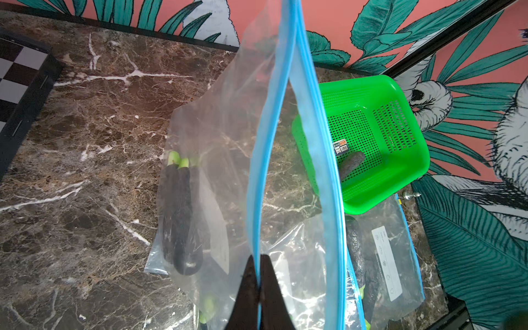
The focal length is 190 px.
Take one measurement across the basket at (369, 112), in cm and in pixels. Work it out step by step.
Actual size ≈ 28.7 cm
Edges: (365, 77), (389, 195)
Size in pixels = √((389 - 365)² + (195 - 77)²) = 120 px
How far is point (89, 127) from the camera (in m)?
0.308
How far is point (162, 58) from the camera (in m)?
0.383
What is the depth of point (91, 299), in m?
0.261
